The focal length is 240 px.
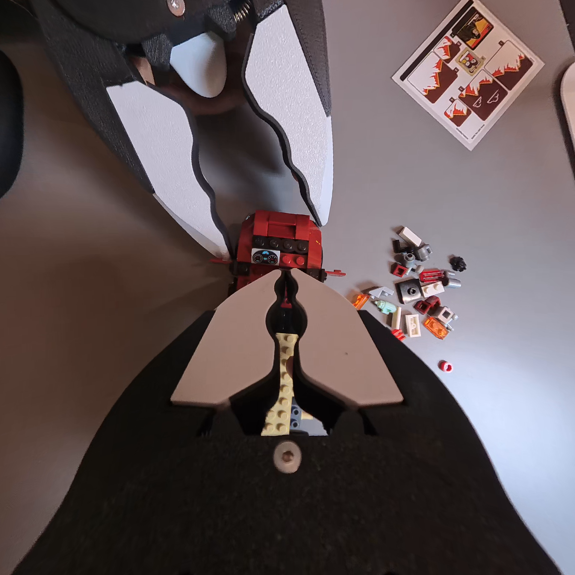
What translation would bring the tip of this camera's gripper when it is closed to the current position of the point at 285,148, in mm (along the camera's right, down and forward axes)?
(-1, -60, -25)

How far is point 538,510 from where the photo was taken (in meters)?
0.18

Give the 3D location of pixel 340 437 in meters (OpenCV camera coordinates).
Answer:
(0.012, 0.033, 0.052)

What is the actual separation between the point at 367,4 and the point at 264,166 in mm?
152

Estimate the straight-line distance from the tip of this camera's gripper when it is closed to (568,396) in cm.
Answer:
24.0

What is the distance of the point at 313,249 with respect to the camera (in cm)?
14.3

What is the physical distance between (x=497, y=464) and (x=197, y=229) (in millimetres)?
268

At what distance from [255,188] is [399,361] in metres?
0.15

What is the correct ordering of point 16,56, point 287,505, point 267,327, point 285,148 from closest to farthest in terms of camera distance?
point 287,505 < point 267,327 < point 285,148 < point 16,56

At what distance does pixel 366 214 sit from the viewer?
7.15 inches

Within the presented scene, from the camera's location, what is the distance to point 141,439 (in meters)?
0.06

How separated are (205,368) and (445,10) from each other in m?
0.31

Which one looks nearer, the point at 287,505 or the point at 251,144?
the point at 287,505

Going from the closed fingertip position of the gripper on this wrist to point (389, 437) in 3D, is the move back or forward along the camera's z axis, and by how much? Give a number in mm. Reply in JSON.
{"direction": "back", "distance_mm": 88}

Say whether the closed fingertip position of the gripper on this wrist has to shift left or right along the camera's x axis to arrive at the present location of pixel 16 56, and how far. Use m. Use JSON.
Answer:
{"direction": "left", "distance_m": 0.189}

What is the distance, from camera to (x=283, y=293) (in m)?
0.12

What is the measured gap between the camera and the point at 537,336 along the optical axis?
18.6cm

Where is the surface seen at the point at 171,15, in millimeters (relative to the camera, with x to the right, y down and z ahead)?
(-41, -97, 86)

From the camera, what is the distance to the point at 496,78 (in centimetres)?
19.1

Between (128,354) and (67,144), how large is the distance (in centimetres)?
15.3

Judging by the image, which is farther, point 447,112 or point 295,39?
point 447,112

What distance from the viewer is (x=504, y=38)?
7.59 inches

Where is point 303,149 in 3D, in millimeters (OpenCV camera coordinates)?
(8, -68, 118)

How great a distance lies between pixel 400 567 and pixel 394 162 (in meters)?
0.21

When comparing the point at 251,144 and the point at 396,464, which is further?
the point at 251,144

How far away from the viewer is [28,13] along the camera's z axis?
170 mm

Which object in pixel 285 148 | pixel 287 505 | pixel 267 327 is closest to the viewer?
pixel 287 505
